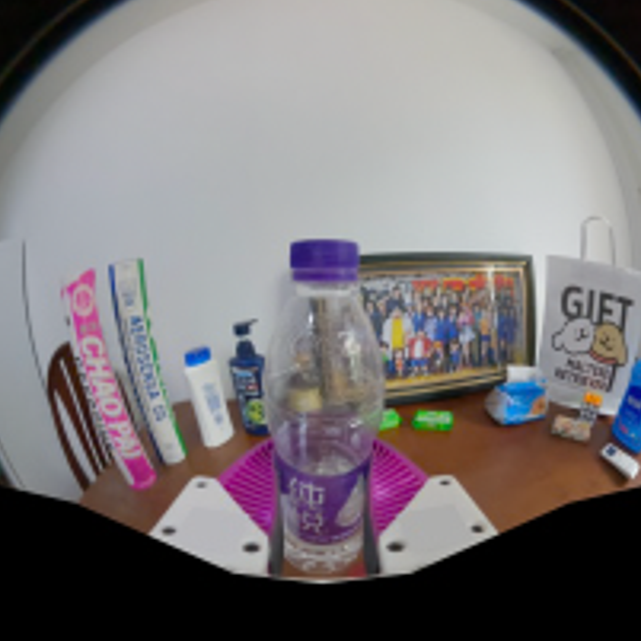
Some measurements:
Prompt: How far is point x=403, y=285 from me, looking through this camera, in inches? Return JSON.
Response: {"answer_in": 23.9}

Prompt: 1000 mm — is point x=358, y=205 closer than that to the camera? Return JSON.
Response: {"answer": true}

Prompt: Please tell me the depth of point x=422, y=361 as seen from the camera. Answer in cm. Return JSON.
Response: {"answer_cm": 61.0}

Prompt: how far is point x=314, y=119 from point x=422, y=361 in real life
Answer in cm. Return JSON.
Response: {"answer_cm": 65.2}

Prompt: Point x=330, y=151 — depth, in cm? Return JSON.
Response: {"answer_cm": 58.3}

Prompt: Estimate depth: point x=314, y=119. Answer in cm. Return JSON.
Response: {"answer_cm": 56.2}

